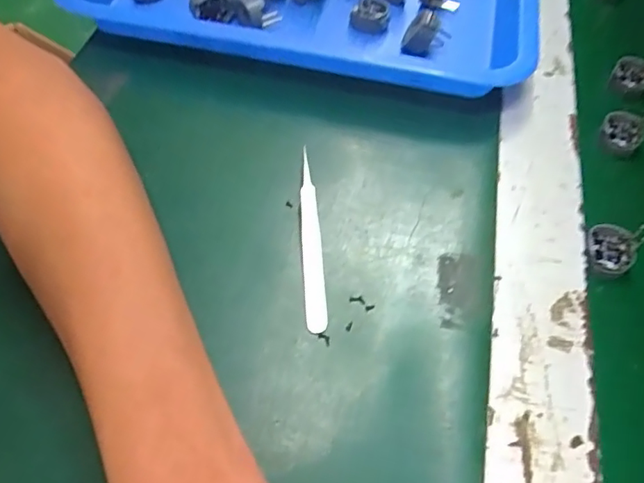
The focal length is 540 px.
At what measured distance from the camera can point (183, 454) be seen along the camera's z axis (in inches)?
7.51

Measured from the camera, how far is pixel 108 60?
381 millimetres

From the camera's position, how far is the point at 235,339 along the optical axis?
0.263m

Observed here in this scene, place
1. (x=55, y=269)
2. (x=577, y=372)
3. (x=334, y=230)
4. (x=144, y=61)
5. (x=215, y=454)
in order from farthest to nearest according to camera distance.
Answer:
(x=144, y=61), (x=334, y=230), (x=577, y=372), (x=55, y=269), (x=215, y=454)

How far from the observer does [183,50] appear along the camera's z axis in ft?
1.280

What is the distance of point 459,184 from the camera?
1.061 feet

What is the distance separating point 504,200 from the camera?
12.36 inches

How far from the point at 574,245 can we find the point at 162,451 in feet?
0.768

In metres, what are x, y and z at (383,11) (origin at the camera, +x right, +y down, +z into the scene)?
(0.045, -0.171, 0.407)

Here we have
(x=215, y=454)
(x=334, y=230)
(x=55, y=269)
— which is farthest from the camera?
(x=334, y=230)

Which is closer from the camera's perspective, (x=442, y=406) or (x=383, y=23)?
(x=442, y=406)

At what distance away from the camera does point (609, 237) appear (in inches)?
12.08

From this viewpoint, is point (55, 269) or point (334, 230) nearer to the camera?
point (55, 269)

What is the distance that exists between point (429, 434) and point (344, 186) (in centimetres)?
15.0

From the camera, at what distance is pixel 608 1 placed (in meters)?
0.469

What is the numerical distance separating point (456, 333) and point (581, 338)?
2.50 inches

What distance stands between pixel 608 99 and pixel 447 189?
157mm

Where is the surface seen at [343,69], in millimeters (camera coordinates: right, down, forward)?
(14, -116, 368)

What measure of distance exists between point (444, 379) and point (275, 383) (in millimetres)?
77

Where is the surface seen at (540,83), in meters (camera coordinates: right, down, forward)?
(0.152, -0.110, 0.383)

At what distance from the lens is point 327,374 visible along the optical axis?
0.827 ft

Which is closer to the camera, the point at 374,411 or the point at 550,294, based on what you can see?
the point at 374,411

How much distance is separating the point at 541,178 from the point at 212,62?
234 millimetres
